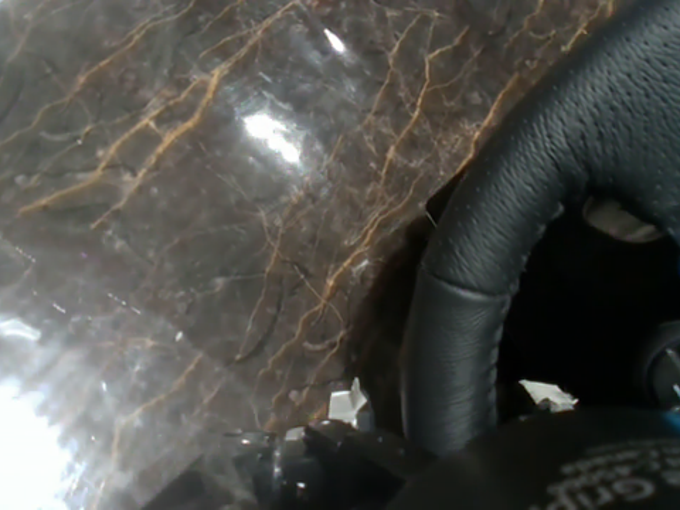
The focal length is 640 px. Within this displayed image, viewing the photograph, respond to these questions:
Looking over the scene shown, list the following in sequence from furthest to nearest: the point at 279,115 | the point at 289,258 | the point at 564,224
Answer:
the point at 279,115, the point at 289,258, the point at 564,224

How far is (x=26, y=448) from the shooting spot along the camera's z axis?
0.235 metres

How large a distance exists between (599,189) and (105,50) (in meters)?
0.230

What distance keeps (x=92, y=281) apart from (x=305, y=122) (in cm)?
13.2

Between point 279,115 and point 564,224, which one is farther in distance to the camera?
point 279,115

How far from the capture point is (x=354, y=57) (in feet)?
1.154

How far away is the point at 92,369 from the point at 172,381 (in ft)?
0.102

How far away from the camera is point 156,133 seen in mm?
294

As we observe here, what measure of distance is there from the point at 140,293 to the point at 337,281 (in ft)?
0.297

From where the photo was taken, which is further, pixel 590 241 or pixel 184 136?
pixel 184 136

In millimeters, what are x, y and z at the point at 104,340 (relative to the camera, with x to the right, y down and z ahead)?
(-95, 34, 257)

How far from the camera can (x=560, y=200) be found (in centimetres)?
18.2

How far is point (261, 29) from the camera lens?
0.335m

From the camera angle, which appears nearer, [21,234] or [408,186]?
[21,234]

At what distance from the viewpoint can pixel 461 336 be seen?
189 millimetres

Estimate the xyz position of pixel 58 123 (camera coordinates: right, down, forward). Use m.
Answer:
(-0.122, -0.057, 0.279)

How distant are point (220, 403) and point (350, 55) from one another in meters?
0.198

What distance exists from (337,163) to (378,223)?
0.121 feet

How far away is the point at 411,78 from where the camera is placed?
362 mm

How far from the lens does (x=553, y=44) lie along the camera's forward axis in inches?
16.30

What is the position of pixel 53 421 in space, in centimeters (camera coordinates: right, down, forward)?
(-10.8, 6.3, 24.1)

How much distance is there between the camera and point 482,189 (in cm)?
18.2

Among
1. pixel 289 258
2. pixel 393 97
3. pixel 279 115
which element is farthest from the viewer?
pixel 393 97
